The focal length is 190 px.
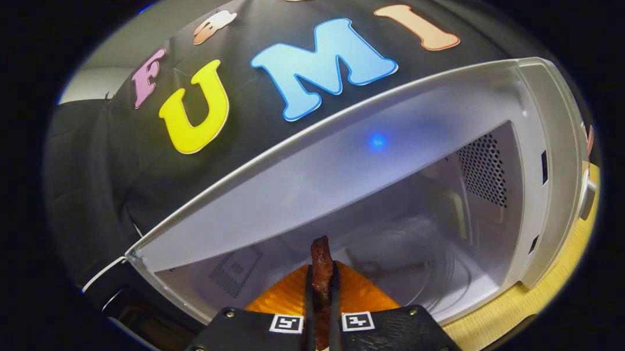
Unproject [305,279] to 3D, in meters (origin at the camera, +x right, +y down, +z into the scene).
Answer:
(-0.005, 0.077, 0.107)

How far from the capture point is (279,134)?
18.57 inches

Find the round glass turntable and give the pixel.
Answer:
(422, 262)

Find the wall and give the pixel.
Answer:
(100, 168)

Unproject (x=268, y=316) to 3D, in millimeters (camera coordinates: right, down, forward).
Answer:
(-21, 72, 61)

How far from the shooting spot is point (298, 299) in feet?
0.27

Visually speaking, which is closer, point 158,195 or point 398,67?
point 398,67

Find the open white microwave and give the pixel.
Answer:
[533, 162]

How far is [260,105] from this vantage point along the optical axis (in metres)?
0.47

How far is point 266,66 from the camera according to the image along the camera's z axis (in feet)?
1.48

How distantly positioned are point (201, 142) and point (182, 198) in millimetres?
221

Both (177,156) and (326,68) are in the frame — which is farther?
(177,156)

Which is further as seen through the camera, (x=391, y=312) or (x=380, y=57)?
(x=380, y=57)

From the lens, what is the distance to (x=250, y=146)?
19.12 inches

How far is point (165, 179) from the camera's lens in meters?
0.52

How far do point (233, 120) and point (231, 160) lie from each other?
4.94 inches

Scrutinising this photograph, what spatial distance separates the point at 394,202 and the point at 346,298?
0.24m

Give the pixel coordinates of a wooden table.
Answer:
(527, 308)

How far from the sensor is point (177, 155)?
51.3 cm

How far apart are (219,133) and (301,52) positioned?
35.1 centimetres

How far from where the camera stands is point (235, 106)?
0.48 m

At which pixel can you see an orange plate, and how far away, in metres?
(360, 294), 0.086 metres
